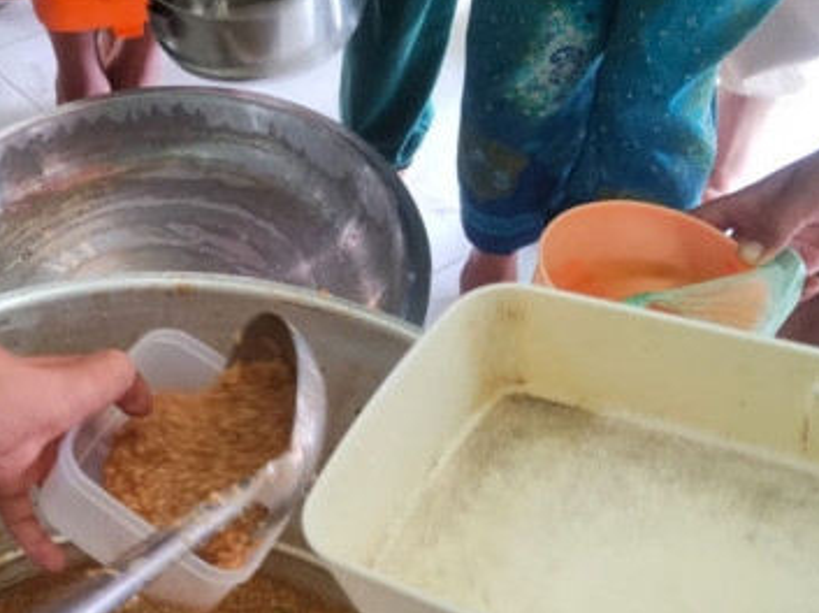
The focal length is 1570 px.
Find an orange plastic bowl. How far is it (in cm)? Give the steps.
Location: (632, 251)
Edges: (541, 251), (736, 249)
Size in the image = sqrt((736 - 541)^2 + (251 - 249)^2) = 195 px
Actual size: about 12.8 cm
Depth = focal length * actual size / size in the image = 1570 * 12.8 / 195 = 103.1 cm
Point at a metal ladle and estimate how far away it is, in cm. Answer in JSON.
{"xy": [131, 567], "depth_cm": 78.6}
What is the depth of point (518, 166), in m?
1.252
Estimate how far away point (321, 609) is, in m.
1.054
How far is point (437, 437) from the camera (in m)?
0.785
